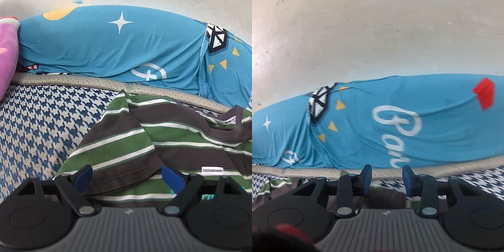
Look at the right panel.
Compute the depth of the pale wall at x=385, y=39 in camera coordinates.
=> ~28.1 centimeters.
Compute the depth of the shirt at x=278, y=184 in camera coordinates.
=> ~26.5 centimeters.
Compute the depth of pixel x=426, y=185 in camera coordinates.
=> ~7.8 centimeters.
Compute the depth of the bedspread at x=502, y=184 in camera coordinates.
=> ~17.5 centimeters.
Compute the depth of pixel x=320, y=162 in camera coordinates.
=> ~30.6 centimeters.
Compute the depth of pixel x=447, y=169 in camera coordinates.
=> ~23.9 centimeters.
